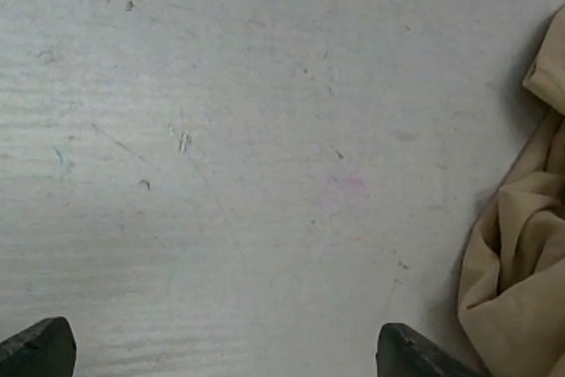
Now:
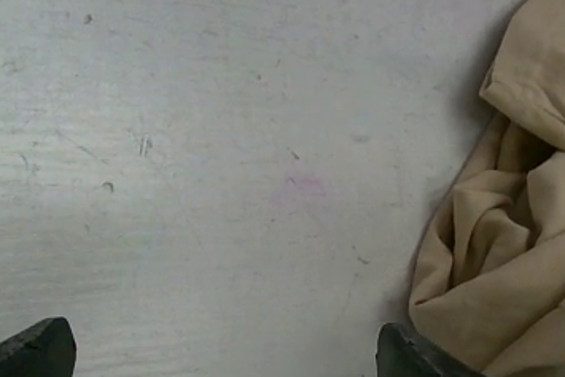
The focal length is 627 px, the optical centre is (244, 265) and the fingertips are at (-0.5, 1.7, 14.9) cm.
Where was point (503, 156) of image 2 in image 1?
[554, 156]
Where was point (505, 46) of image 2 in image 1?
[552, 32]
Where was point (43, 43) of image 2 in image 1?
[82, 31]
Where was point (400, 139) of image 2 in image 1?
[448, 138]
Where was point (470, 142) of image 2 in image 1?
[520, 142]
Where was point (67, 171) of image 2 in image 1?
[103, 167]
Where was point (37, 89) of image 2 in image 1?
[74, 80]
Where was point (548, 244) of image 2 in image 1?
out of view
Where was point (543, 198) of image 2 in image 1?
out of view
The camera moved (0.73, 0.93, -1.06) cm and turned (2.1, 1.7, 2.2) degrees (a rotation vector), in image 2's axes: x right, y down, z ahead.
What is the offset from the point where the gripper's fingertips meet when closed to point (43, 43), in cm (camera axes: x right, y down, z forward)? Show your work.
Same point in image 1: (82, 31)
Lens distortion: small
With the camera's turn undone = (82, 31) rotated by (-2.1, -1.7, -2.2) degrees = (56, 62)
Parallax in y = 62 - 43 = 19 px
Pixels from centre = 62 - 265 = -203 px
Depth = (focal length * move down - pixels from centre * move ahead) / parallax = (627 * 0.93 - (-203) * (-1.06)) / 19 = (583.11 - 215.18) / 19 = 367.93 / 19 = 19.4 cm
Right of the camera = (x - centre x) * depth / focal length = (43 - 244) * 19.4 / 627 = -6.2 cm
Down from the camera = (y - centre y) * depth / focal length = (43 - 265) * 19.4 / 627 = -6.9 cm
From the fingertips = (right, down, depth) - fingertips = (-6.2, -6.9, 19.4) - (-0.5, 1.7, 14.9) = (-5.7, -8.6, 4.5) cm
Between the fingers? no
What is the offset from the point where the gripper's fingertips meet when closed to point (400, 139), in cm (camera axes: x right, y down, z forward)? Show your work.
Same point in image 1: (448, 138)
Lens distortion: small
With the camera's turn undone = (448, 138) rotated by (-2.1, -1.7, -2.2) degrees = (422, 156)
Parallax in x = 422 - 400 = 22 px
Pixels from centre = 422 - 244 = 178 px
Depth = (focal length * move right - pixels from centre * move ahead) / parallax = (627 * 0.73 - 178 * (-1.06)) / 22 = (457.71 - (-188.68)) / 22 = 646.39 / 22 = 29.4 cm
Right of the camera = (x - centre x) * depth / focal length = (400 - 244) * 29.4 / 627 = 7.3 cm
Down from the camera = (y - centre y) * depth / focal length = (139 - 265) * 29.4 / 627 = -5.9 cm
From the fingertips = (right, down, depth) - fingertips = (7.3, -5.9, 29.4) - (-0.5, 1.7, 14.9) = (7.8, -7.6, 14.5) cm
Between the fingers? no
